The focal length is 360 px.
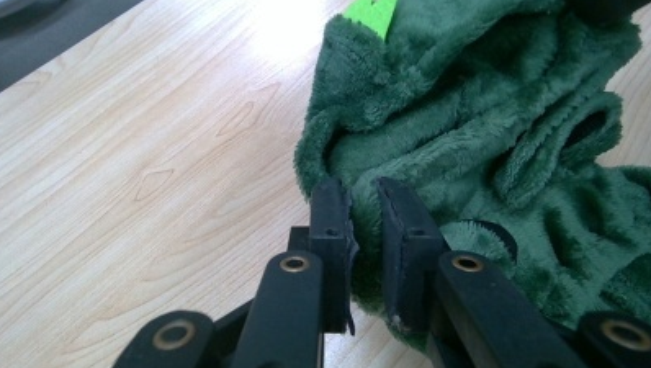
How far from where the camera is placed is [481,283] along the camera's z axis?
6.4 centimetres

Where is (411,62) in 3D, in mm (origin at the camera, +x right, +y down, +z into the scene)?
(26, -37, 109)

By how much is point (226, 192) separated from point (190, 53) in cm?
14.5

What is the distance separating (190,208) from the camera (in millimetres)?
226

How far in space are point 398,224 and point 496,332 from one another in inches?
1.25

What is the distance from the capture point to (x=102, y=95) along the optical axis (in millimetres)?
288

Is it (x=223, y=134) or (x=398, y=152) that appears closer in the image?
(x=398, y=152)

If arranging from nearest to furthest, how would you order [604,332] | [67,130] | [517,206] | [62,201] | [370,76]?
[604,332]
[370,76]
[517,206]
[62,201]
[67,130]

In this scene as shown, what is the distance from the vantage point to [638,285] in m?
0.15

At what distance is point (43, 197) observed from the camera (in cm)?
24.5

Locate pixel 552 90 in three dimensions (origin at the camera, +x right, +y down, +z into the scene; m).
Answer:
(0.081, -0.033, 0.126)

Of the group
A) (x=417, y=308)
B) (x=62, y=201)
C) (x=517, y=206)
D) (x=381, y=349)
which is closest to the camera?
(x=417, y=308)

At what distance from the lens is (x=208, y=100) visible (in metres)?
0.27

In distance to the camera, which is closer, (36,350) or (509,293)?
(509,293)

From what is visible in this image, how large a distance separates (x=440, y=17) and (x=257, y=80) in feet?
0.62

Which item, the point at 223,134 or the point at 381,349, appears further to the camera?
the point at 223,134

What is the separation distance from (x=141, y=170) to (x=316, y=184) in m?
0.19

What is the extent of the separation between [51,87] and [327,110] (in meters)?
0.31

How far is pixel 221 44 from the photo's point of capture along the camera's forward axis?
11.79 inches

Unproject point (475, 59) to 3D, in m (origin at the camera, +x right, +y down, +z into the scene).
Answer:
(0.057, -0.048, 0.136)

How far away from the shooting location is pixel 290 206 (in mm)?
219

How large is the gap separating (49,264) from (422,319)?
0.24 m

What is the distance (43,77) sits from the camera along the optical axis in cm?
30.9
